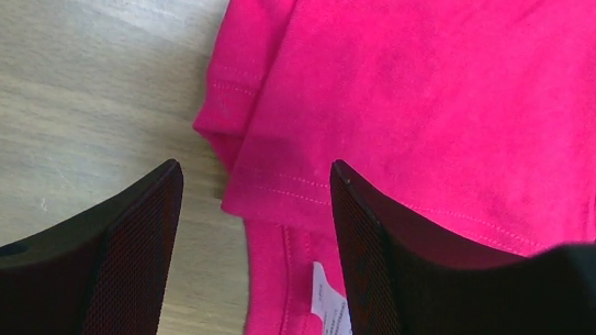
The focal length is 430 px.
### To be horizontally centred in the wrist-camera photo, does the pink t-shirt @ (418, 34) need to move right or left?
Left.

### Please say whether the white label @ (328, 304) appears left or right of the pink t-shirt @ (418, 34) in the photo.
Left.

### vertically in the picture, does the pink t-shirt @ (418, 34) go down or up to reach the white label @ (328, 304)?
Down.

